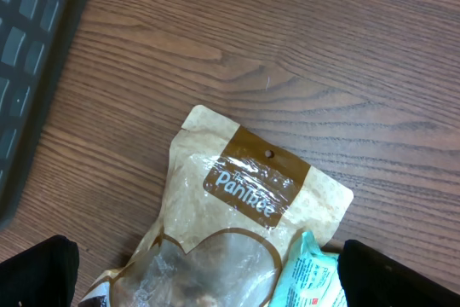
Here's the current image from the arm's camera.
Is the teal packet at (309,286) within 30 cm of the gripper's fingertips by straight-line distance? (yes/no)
yes
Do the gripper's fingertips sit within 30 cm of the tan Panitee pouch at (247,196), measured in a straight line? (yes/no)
yes
